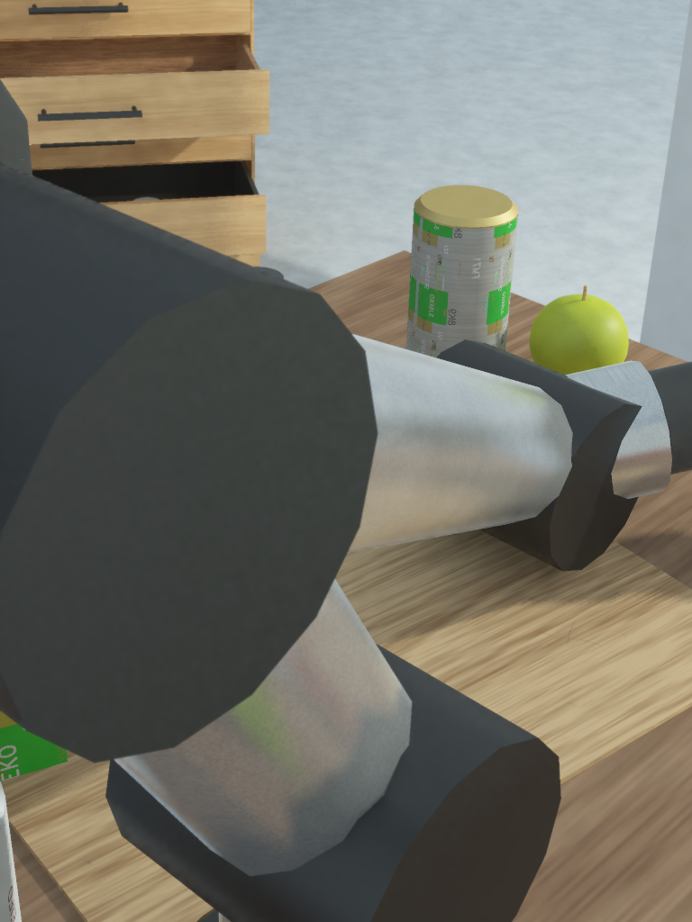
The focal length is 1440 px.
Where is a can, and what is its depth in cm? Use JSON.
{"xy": [460, 268], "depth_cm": 89.7}
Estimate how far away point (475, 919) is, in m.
0.427
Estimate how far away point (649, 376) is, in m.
0.754
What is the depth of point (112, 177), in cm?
269.4
